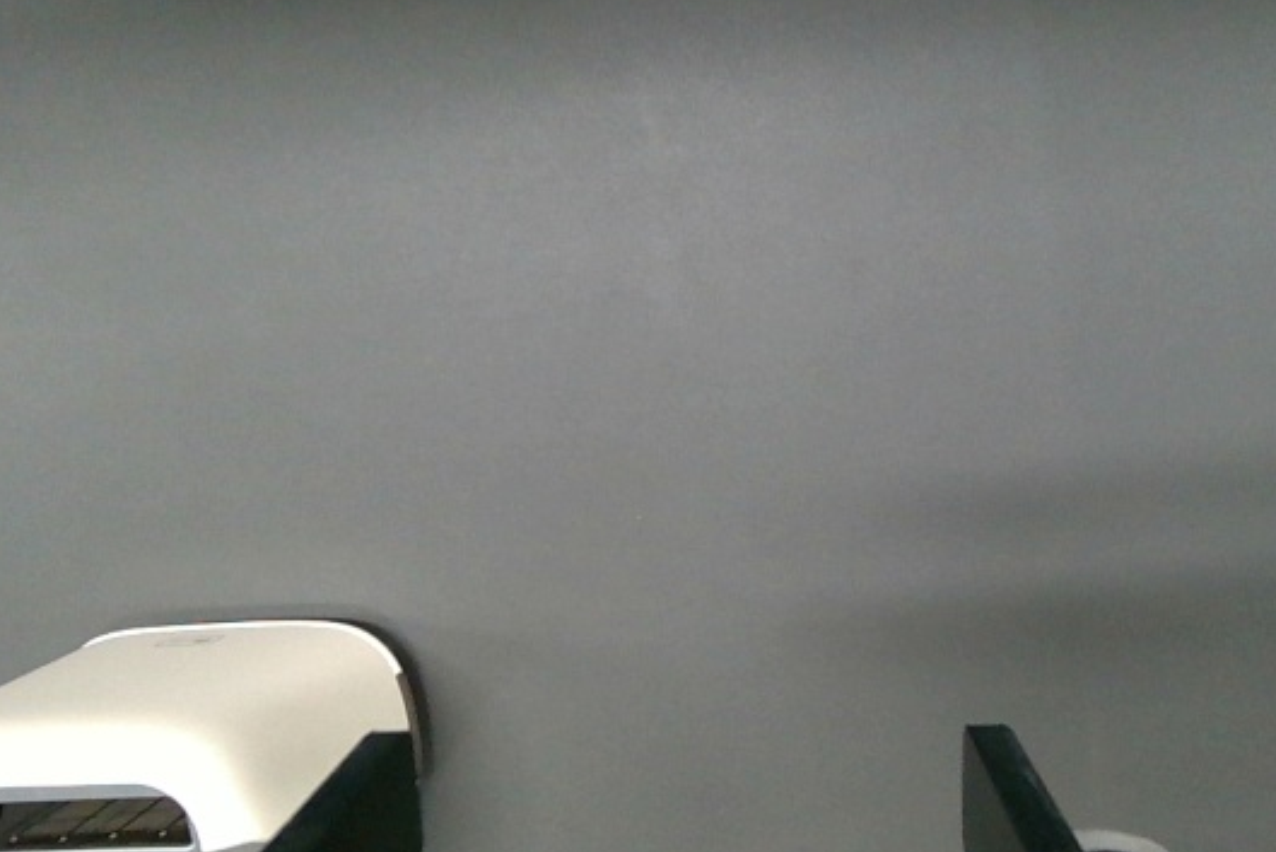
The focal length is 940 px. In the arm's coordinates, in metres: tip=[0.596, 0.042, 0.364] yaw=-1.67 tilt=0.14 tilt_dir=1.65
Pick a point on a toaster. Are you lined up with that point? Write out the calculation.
Toaster: at (179, 727)
Where the gripper would land: (823, 471)
Error right in the image ≈ -0.294 m
Error up in the image ≈ -0.099 m
Image right, in the arm's axes = (cos(yaw), sin(yaw)) = (cos(-1.67), sin(-1.67)) = (-0.099, -0.995)
Image up, in the arm's axes = (-sin(yaw), cos(yaw)) = (0.995, -0.099)
Move = error right × image right + error up × image up = -0.294 × (-0.099, -0.995) + (-0.099) × (0.995, -0.099) = (-0.069, 0.302) m
Goal = tip + move = (0.596, 0.042) + (-0.069, 0.302) = (0.527, 0.344) m
Distance to move = √((-0.069)² + 0.302²) = 0.310 m
Lined up (within 0.02 m)? 0.310 ≥ 0.02, so no
